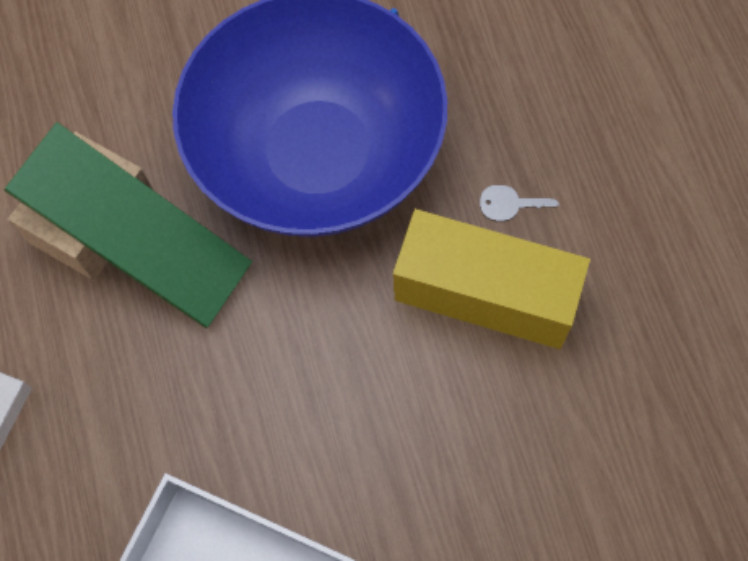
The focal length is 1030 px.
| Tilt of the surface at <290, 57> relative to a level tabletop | 45° |
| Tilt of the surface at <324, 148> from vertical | 90° |
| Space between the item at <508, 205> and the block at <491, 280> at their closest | 0.030 m |
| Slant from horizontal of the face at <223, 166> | 46° |
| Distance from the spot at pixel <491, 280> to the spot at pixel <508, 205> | 0.092 m |
